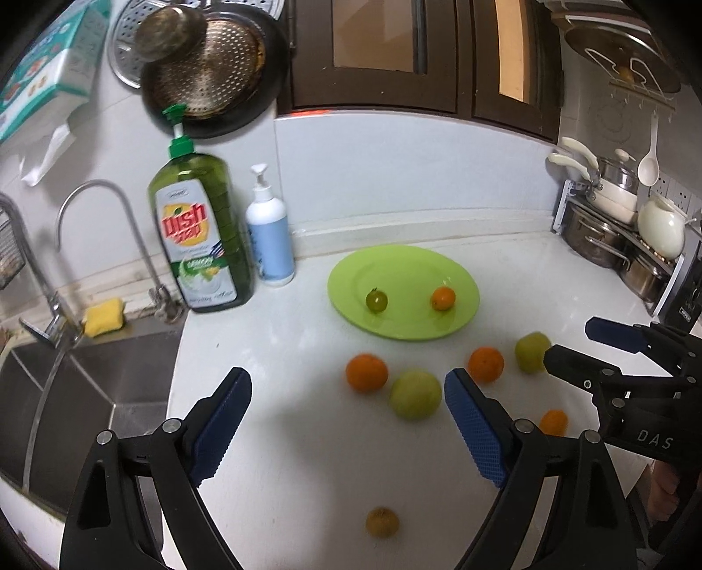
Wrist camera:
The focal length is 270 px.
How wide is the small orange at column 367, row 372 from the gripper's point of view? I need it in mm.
41 millimetres.

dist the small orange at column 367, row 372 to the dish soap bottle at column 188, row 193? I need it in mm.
278 millimetres.

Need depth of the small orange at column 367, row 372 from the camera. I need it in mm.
250 millimetres.

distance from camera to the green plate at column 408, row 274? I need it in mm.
424 millimetres.

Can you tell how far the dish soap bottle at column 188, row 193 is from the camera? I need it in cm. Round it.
25 centimetres.

